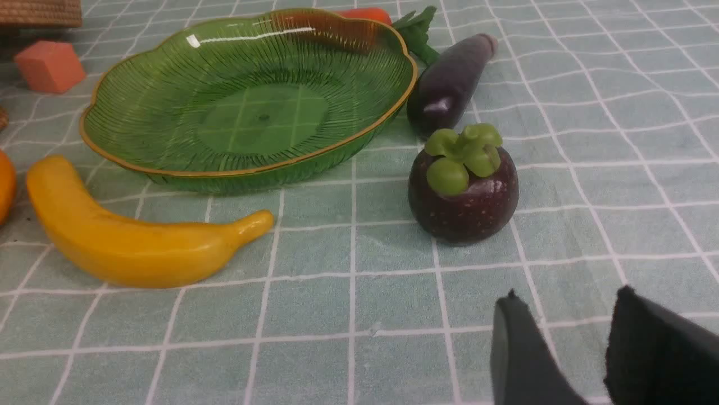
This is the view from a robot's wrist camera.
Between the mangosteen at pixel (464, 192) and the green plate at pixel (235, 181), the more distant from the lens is the green plate.
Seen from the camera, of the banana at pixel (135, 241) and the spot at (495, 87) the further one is the spot at (495, 87).
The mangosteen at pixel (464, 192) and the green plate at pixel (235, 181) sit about 14.5 cm from each other.
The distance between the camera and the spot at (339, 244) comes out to 30.5 cm.
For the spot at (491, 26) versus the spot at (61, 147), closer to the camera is the spot at (61, 147).
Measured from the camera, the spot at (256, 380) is 24.4 cm away.
